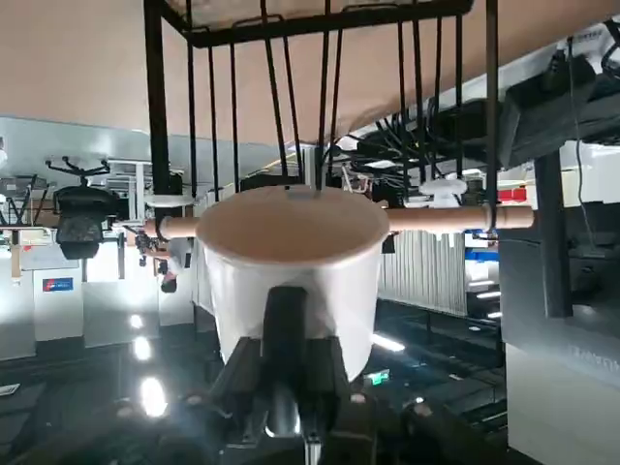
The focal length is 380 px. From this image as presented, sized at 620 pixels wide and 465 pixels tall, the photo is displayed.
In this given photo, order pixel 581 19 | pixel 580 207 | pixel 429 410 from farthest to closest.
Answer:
pixel 580 207
pixel 581 19
pixel 429 410

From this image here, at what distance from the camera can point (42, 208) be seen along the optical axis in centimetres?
519.0

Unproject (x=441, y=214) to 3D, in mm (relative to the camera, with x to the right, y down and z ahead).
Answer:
(77, -13, 224)

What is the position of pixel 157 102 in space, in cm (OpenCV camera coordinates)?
(-10.8, -9.3, 25.9)

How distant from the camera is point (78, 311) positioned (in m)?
6.748

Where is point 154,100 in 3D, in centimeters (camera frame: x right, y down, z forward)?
(-11.0, -9.5, 25.8)

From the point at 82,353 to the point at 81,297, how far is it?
3.284 ft

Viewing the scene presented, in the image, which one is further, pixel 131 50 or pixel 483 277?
pixel 483 277

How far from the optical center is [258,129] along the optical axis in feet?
2.055

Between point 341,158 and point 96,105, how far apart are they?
0.410 metres

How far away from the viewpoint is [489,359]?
18.980 ft

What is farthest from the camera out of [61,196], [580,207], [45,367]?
[45,367]

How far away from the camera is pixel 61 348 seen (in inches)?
258.26

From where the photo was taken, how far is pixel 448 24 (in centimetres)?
32.5

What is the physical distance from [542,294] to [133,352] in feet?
23.639

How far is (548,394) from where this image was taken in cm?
310.2

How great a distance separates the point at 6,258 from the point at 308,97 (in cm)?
674.3

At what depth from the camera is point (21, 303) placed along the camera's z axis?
20.315 ft

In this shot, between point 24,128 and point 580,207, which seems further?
point 24,128

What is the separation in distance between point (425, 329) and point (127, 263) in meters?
5.485

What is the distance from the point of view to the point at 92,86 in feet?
1.417

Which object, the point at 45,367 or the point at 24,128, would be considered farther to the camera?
the point at 45,367

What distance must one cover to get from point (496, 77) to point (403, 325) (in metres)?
7.080
